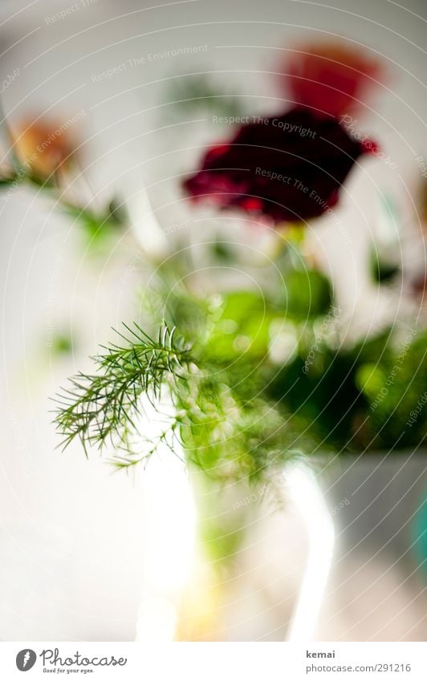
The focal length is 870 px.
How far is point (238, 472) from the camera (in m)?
0.378
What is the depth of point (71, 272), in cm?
38.9
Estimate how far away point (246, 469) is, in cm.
37.8
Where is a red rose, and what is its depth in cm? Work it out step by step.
Position in the image: (278, 167)
Edges: (184, 186), (365, 149)
Span in the image = √((365 − 184)² + (186 − 149)²) = 185 px
True span ≈ 8.0 cm
Depth = focal length × true span ÷ span in the image = 870 × 8.0 ÷ 185 = 37.6 cm
